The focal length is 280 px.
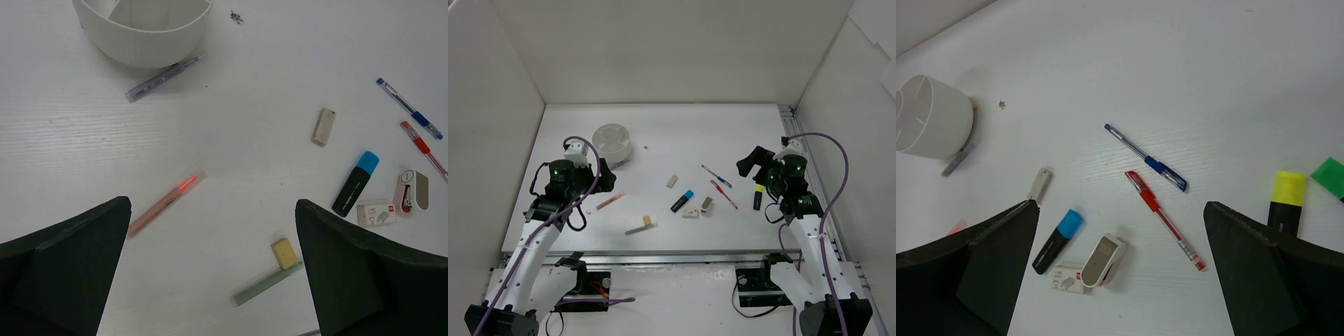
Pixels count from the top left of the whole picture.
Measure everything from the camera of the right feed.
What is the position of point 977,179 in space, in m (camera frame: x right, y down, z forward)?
(-0.266, 0.021, 0.524)

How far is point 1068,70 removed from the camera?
46.7 cm

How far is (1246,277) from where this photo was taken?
0.099m

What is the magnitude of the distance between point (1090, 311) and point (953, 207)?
1.157 feet

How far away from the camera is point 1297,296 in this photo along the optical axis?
0.070 meters

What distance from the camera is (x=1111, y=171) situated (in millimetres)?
390

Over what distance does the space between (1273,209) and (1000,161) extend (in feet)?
1.422

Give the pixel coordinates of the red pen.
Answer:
(1165, 218)

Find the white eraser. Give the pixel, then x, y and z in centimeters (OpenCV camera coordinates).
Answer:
(1067,277), at (-7.0, 14.5, 37.3)

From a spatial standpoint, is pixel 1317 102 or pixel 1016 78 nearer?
pixel 1317 102

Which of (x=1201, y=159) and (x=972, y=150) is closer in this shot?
(x=1201, y=159)

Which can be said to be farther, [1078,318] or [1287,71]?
[1078,318]

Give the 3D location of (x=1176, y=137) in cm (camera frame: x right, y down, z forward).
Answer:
(7.1, -3.8, 35.4)

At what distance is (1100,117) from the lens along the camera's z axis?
417 mm

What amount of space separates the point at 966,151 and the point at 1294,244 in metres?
0.592

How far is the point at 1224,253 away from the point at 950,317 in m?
0.100

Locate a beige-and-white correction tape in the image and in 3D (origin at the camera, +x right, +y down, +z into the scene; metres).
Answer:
[1102, 260], at (-0.020, 0.109, 0.332)

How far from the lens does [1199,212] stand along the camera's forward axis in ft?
1.062

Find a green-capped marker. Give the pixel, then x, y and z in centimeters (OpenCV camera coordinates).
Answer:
(1333, 177), at (19.9, 0.9, 26.0)

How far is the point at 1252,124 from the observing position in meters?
0.314

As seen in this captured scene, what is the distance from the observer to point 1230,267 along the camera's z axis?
11.2 centimetres
